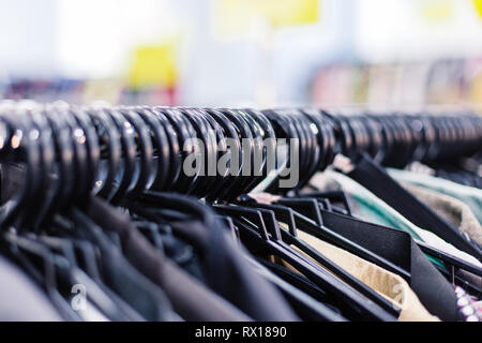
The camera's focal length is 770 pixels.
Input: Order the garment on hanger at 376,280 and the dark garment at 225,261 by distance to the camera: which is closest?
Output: the dark garment
